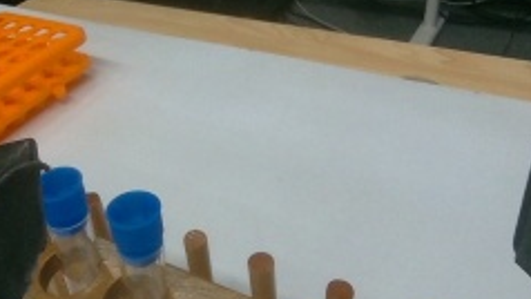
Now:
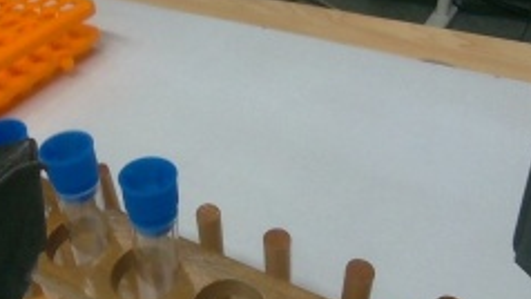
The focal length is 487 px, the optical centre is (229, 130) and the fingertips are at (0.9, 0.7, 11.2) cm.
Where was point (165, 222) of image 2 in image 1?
[150, 253]
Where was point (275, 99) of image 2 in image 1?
[262, 122]
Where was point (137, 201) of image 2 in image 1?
[124, 234]
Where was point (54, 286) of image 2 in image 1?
out of view
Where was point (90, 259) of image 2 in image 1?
[82, 288]
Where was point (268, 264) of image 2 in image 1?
[253, 287]
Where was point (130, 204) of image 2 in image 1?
[118, 236]
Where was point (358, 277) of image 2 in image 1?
[338, 297]
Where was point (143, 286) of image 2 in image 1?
out of view
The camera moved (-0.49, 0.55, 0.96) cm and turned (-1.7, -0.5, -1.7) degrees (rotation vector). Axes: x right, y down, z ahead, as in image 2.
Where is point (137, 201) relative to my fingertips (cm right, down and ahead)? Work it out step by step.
Match in image 1: (124, 234)
Lens distortion: small
With the camera's turn undone = (124, 234) rotated by (1.7, 0.5, 1.7) degrees = (126, 216)
Shift in y = 216 - 201 = 15 px
Pixels from centre = 216 - 130 = 86 px
Depth = (focal length × move down - pixels from centre × move ahead) / shift = (487 × 0.55 - 86 × 0.96) / 15 = (267.85 - 82.56) / 15 = 185.29 / 15 = 12.4 cm
Right of the camera = (x - centre x) × depth / focal length = (137 - 229) × 12.4 / 487 = -2.3 cm
Down from the camera = (y - centre y) × depth / focal length = (201 - 130) × 12.4 / 487 = 1.8 cm
Offset = (right, down, depth) - fingertips = (-2.3, 1.8, 12.4) - (0.9, 0.7, 11.2) = (-3.2, 1.1, 1.2) cm
Between the fingers? maybe
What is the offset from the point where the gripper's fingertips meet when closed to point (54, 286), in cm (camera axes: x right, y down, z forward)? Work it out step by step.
Match in image 1: out of view, so can't triangulate
Estimated depth ≈ 16.1 cm
Right of the camera = (x - centre x) × depth / focal length = (54 - 229) × 16.1 / 487 = -5.8 cm
Down from the camera = (y - centre y) × depth / focal length = (286 - 130) × 16.1 / 487 = 5.2 cm
Offset = (right, down, depth) - fingertips = (-5.8, 5.2, 16.1) - (0.9, 0.7, 11.2) = (-6.7, 4.5, 4.9) cm
Between the fingers? no
